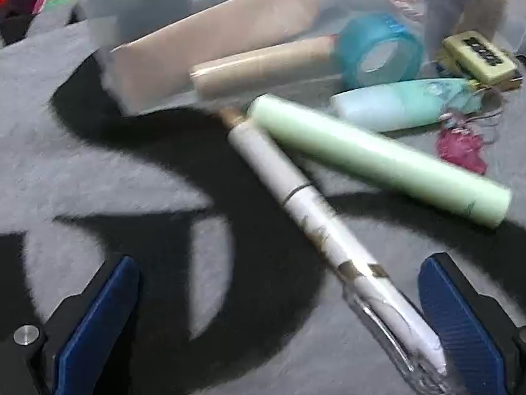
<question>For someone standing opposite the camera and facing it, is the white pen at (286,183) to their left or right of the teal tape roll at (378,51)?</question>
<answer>Right.</answer>
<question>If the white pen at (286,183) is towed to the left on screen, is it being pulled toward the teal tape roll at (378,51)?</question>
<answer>No.</answer>
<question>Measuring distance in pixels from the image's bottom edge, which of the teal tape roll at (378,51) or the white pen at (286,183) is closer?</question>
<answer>The white pen.</answer>
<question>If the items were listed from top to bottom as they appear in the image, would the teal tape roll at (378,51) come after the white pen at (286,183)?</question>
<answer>No.</answer>
